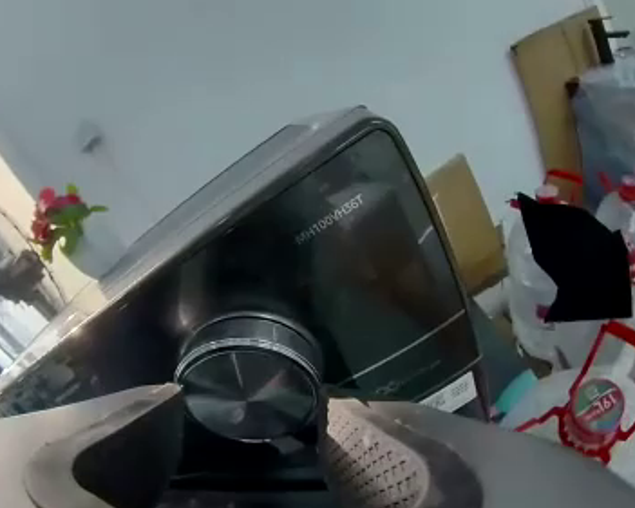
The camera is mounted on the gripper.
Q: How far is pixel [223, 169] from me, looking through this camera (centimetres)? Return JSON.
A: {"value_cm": 80.0}
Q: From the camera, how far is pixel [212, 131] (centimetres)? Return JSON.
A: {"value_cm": 74.5}
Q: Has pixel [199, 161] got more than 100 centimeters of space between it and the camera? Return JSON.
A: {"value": false}
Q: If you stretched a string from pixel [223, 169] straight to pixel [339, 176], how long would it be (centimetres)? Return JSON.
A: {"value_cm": 80.0}
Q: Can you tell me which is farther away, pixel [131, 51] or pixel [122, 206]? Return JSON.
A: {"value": "pixel [122, 206]"}
